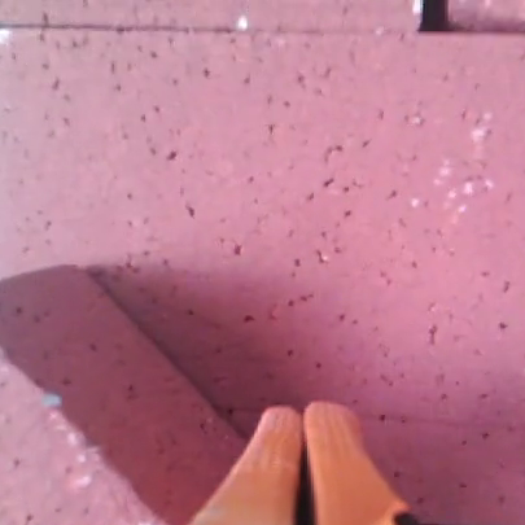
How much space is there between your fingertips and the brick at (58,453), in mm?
My estimate: 46 mm.
